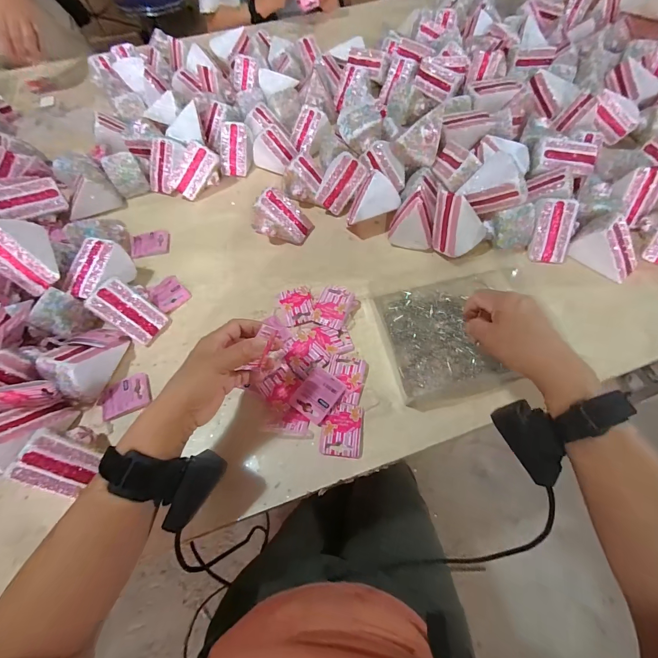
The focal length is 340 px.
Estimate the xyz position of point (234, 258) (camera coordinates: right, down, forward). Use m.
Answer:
(-0.149, -0.111, 0.541)

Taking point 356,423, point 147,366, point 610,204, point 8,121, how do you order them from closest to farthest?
point 356,423, point 147,366, point 610,204, point 8,121

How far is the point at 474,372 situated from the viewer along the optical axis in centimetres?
42.4

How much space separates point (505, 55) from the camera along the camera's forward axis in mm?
709

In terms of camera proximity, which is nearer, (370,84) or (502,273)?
(502,273)

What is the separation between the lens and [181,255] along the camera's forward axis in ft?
1.770

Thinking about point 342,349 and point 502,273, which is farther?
point 502,273

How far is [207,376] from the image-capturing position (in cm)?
31.0

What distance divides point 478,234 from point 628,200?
23.9 cm

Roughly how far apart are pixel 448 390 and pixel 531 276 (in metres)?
0.238

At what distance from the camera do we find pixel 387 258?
1.708 feet

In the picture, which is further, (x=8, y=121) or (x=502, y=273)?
(x=8, y=121)

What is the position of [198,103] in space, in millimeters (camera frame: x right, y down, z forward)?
(-244, -424, 646)

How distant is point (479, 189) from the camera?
17.98 inches

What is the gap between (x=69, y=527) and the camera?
266 millimetres

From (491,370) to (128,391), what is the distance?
0.449m

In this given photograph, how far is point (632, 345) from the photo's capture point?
1.459ft

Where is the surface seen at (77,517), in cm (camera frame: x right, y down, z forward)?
(-19.3, 14.5, 26.8)

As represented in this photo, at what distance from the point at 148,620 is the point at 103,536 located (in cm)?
74.4

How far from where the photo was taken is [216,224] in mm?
571

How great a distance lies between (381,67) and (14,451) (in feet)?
2.802

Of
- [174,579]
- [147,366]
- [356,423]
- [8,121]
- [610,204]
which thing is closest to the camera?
[356,423]

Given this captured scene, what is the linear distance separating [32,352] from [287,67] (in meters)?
0.714
